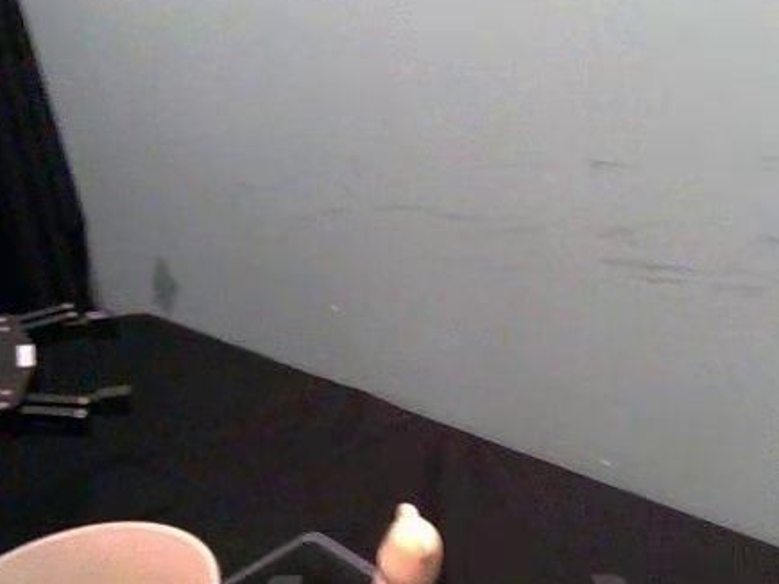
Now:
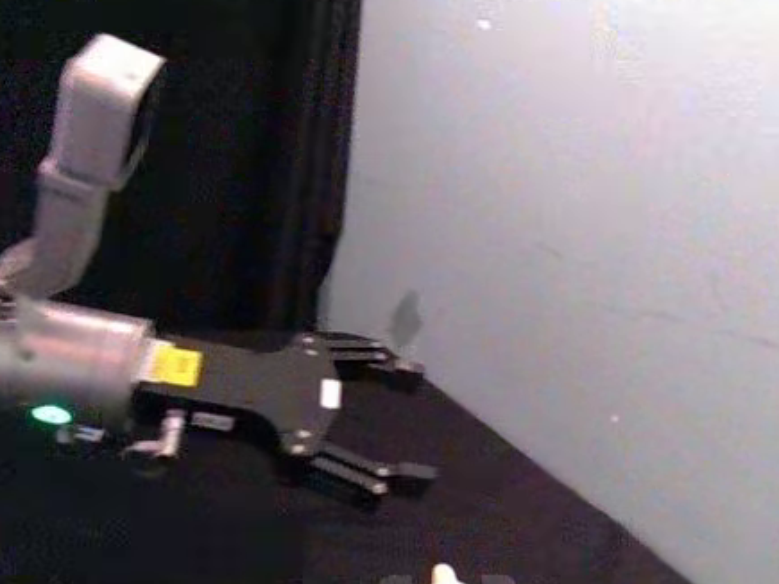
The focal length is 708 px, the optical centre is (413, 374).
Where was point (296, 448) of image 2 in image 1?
[0, 405]
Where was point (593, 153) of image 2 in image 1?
[243, 89]
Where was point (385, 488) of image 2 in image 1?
[87, 412]
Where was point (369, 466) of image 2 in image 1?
[70, 400]
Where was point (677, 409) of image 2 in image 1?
[370, 282]
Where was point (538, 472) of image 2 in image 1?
[296, 373]
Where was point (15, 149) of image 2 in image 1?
out of view
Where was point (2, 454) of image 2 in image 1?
out of view
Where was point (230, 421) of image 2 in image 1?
out of view
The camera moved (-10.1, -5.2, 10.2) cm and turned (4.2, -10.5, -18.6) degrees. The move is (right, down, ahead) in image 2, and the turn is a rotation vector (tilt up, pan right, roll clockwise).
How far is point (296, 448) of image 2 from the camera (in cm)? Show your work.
In image 1: (0, 405)
Lens distortion: small
Without the rotation = (0, 405) rotated by (-4.2, 10.5, 18.6) degrees = (159, 349)
Parallax in x = 159 - 296 = -137 px
Pixels from centre = 159 - 413 = -254 px
Depth = (focal length * move right - pixels from centre * move ahead) / parallax = (708 * (-10.1) - (-254) * 10.2) / (-137) = (-7150.8 - (-2590.8)) / (-137) = -4560 / (-137) = 33.3 cm
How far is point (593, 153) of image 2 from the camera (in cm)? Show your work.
In image 1: (243, 89)
Lens distortion: small
Without the rotation = (243, 89) rotated by (-4.2, 10.5, 18.6) degrees = (463, 134)
Parallax in x = 463 - 593 = -130 px
Pixels from centre = 463 - 413 = 50 px
Depth = (focal length * move right - pixels from centre * move ahead) / parallax = (708 * (-10.1) - 50 * 10.2) / (-130) = (-7150.8 - 510) / (-130) = -7660.8 / (-130) = 58.9 cm
